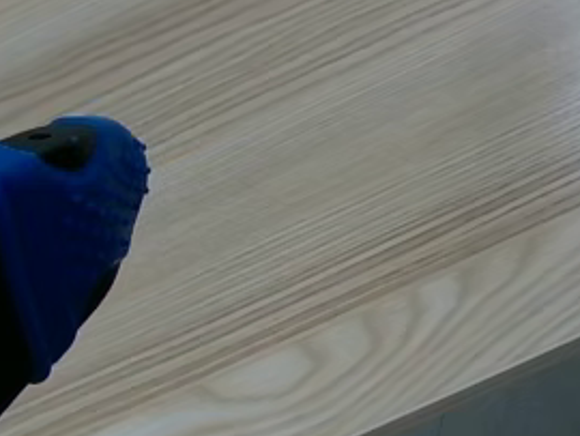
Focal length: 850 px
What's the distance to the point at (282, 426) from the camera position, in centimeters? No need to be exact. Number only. 27
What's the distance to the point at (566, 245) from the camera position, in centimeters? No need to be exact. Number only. 25
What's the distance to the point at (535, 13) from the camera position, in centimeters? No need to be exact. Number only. 28
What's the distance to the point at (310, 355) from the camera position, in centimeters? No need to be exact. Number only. 27
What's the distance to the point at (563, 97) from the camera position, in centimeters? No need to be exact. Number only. 27
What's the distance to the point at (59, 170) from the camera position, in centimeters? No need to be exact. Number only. 10
